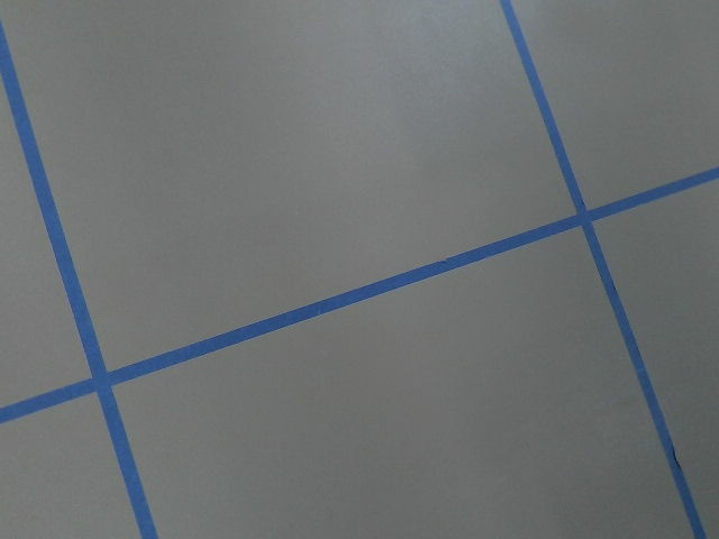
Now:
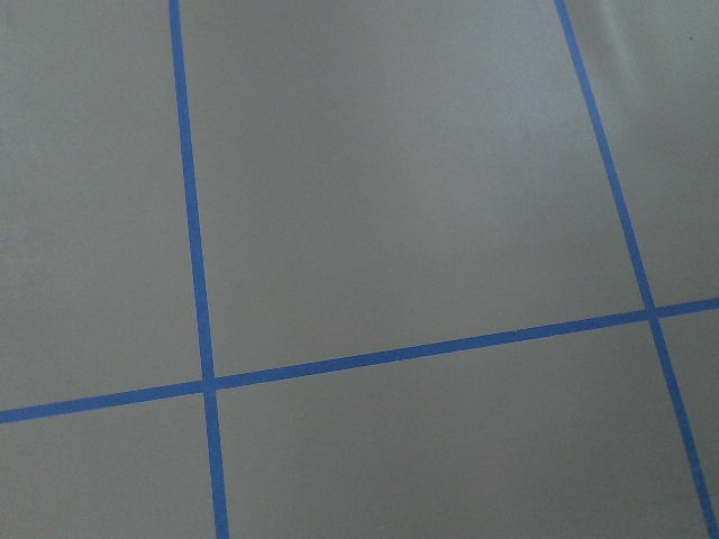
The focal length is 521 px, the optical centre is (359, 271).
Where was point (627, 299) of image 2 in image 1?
[558, 206]
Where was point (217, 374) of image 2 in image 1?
[109, 368]
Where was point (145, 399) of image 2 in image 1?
[26, 412]
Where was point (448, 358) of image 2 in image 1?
[376, 302]
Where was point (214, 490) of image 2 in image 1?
[132, 497]
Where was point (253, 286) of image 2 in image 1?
[134, 257]
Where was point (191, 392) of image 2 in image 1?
[81, 394]
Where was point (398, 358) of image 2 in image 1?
[320, 312]
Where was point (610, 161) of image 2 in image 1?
[526, 52]
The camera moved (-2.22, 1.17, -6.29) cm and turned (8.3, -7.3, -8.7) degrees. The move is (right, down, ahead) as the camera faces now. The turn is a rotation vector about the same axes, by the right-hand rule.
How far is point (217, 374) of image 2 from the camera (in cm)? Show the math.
Match in image 1: (109, 368)
Lens distortion: small
Without the rotation = (109, 368) rotated by (-8.3, 7.3, 8.7) degrees = (163, 407)
Shift in x = 163 − 217 = -54 px
Pixels from centre = 163 − 359 = -196 px
Depth = (focal length × move right − pixels from centre × move ahead) ÷ shift = (521 × (-2.22) − (-196) × (-6.29)) ÷ (-54) = (-1156.62 − 1232.84) ÷ (-54) = -2389.46 ÷ (-54) = 44.2 cm
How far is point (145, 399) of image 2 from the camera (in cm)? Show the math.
Match in image 1: (26, 412)
Lens distortion: small
Without the rotation = (26, 412) rotated by (-8.3, 7.3, 8.7) degrees = (79, 436)
Shift in x = 79 − 145 = -66 px
Pixels from centre = 79 − 359 = -280 px
Depth = (focal length × move right − pixels from centre × move ahead) ÷ shift = (521 × (-2.22) − (-280) × (-6.29)) ÷ (-66) = (-1156.62 − 1761.2) ÷ (-66) = -2917.82 ÷ (-66) = 44.2 cm
